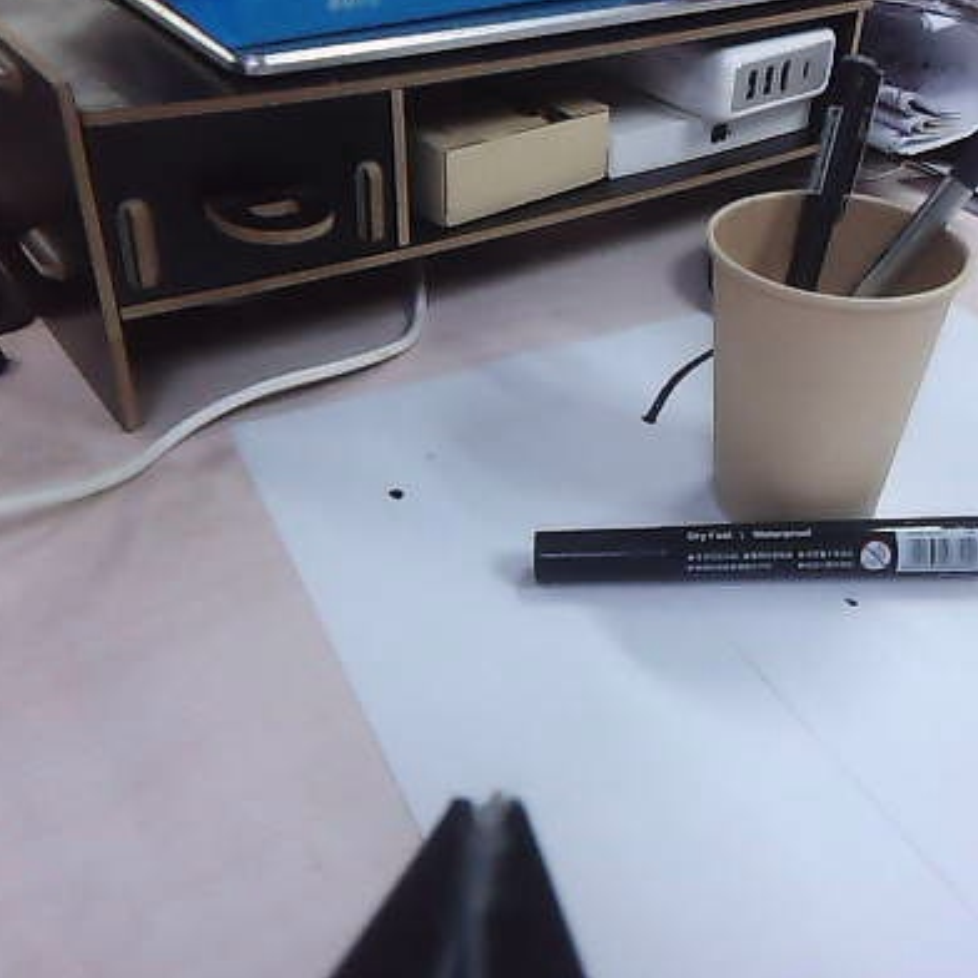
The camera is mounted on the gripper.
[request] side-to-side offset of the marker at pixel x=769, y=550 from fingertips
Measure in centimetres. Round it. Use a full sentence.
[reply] The lateral move that lines the hand up with the marker at pixel x=769, y=550 is 6 cm to the right.
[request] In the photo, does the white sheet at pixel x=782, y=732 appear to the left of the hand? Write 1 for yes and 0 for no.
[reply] 0
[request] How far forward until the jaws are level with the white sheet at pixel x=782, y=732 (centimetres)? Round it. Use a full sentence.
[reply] Ignoring sideways offset, the white sheet at pixel x=782, y=732 is ahead of the fingertips along the gripper's axis by 15 cm.
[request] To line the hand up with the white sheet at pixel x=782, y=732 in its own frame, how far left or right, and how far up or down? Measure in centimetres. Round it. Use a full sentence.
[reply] The sideways and vertical offset from the gripper's axis to the white sheet at pixel x=782, y=732 is 5 cm to the right and 14 cm down.
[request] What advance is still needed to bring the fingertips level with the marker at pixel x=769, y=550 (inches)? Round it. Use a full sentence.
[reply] Depth-wise, along the approach, the marker at pixel x=769, y=550 lies in front of the fingers by 8 in.
